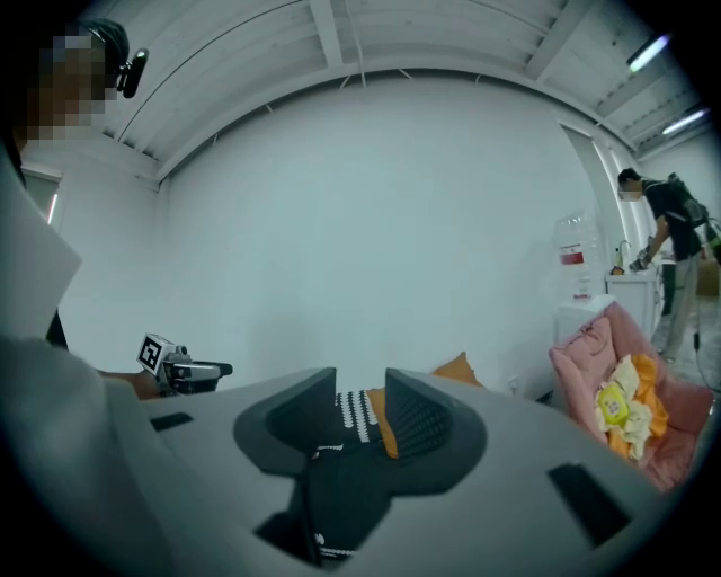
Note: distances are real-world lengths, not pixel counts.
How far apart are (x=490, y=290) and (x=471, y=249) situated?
246mm

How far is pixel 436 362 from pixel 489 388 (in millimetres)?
434

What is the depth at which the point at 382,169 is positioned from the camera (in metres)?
0.830

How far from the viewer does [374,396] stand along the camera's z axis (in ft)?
2.476

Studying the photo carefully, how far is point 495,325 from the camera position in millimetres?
795

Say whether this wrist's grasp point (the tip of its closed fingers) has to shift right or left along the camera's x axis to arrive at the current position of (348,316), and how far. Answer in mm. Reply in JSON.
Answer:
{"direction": "left", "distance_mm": 57}

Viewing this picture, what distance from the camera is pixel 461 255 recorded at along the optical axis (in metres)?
0.804

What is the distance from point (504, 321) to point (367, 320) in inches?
30.71

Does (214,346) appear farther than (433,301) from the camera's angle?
Yes

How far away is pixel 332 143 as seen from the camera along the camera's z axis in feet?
2.829

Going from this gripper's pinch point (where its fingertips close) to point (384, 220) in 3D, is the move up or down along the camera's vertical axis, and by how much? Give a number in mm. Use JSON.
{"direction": "up", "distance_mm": 394}

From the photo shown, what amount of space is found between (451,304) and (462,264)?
220 mm

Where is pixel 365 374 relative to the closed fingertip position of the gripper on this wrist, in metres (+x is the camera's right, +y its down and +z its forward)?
(0.031, 0.424, 0.755)

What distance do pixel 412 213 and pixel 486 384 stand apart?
1.083 metres

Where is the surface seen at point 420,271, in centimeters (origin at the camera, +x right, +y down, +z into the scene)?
(29.9, -7.9, 82.5)

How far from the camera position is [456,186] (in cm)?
79.3

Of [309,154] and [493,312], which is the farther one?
[309,154]

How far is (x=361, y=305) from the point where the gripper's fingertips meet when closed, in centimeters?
75.0

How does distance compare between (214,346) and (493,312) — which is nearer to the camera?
(493,312)

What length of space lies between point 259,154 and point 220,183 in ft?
1.266

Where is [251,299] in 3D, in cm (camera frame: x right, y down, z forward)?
(-65.7, 7.5, 92.0)

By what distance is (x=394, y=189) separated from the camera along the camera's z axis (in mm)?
826

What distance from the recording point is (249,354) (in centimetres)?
91.6

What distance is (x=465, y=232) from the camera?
0.799 m

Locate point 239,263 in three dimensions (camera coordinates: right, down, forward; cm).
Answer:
(-76.4, -14.8, 93.2)
